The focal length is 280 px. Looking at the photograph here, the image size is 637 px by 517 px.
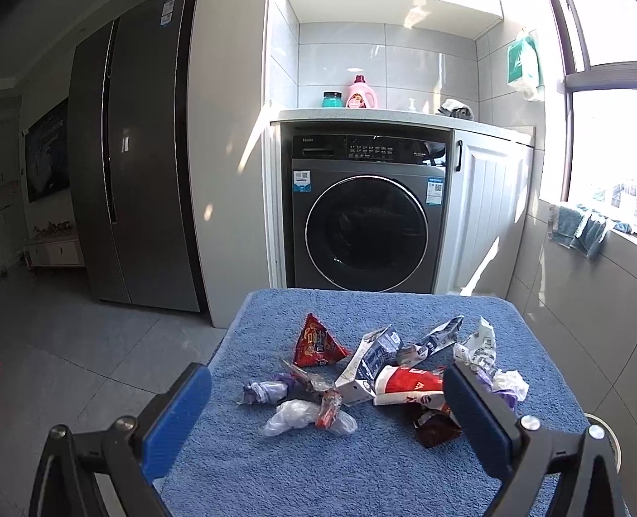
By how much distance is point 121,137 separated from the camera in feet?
3.313

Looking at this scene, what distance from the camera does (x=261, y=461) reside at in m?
0.237

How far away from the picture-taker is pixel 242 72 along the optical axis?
83.2 cm

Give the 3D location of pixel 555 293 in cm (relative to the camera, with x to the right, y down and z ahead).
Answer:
(89.4, 10.7, 76.5)

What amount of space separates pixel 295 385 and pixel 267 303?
0.760 ft

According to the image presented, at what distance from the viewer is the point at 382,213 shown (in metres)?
1.031

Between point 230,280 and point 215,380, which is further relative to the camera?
point 230,280

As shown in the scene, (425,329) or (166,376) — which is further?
(166,376)

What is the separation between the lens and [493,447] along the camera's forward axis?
5.5 cm

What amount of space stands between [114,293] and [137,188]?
28.30 inches

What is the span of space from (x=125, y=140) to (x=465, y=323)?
1.502 metres

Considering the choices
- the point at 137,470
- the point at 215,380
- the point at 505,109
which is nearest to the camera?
the point at 137,470

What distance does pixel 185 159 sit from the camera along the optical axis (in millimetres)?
1027

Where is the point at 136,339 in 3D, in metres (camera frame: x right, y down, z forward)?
(-0.935, 0.388, 1.154)

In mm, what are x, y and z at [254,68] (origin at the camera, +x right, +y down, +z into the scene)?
(-234, -699, 823)

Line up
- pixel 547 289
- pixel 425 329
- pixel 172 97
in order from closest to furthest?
pixel 425 329, pixel 547 289, pixel 172 97

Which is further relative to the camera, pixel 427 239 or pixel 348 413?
pixel 427 239

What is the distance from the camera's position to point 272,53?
0.884 m

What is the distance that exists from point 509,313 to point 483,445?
55.8 cm

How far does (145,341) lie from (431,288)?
4.569 feet

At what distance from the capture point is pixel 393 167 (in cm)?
97.0

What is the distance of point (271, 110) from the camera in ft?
3.117

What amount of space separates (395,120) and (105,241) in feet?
5.139
